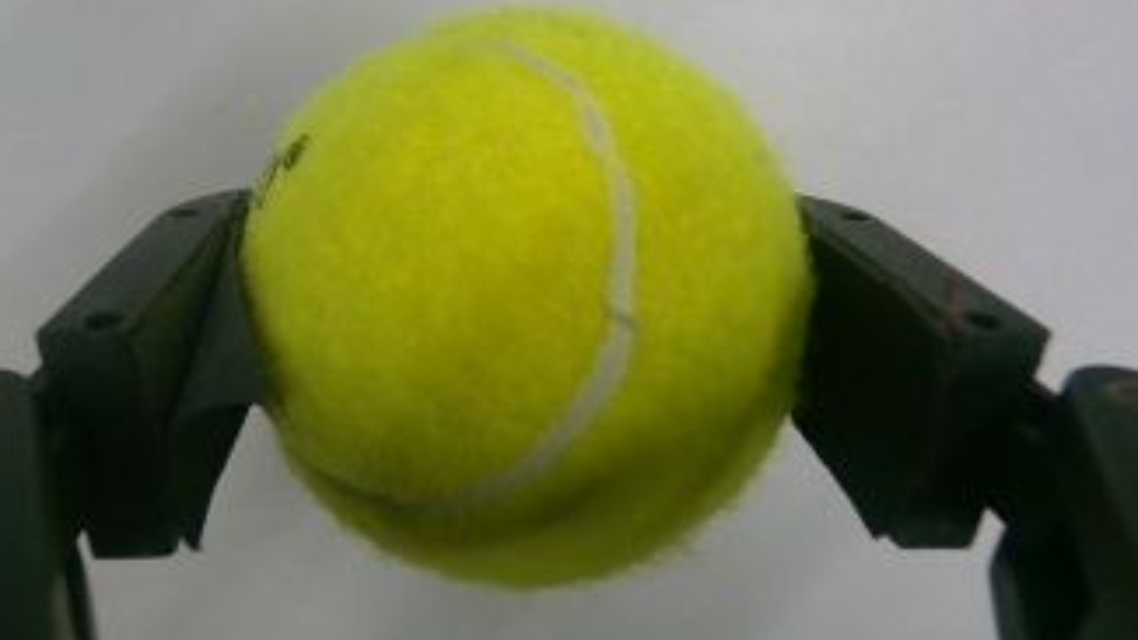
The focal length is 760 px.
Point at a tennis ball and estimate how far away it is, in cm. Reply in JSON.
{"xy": [526, 253], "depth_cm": 7.8}
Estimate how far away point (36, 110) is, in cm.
14.5
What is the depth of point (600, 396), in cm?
7.7
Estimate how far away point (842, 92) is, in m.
0.16
